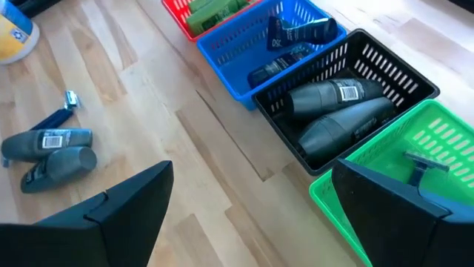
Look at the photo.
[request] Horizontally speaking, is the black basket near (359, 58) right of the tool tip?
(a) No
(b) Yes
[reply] b
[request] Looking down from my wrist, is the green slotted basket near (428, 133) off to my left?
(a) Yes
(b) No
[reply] b
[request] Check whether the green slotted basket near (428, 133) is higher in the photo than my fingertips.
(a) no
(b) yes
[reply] b
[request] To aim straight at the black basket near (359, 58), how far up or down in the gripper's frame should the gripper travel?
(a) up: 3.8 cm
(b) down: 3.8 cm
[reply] a
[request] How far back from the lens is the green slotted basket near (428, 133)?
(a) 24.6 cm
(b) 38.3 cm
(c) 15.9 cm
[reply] a
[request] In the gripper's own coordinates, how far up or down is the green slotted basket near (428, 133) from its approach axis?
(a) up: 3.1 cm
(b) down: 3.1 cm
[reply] b
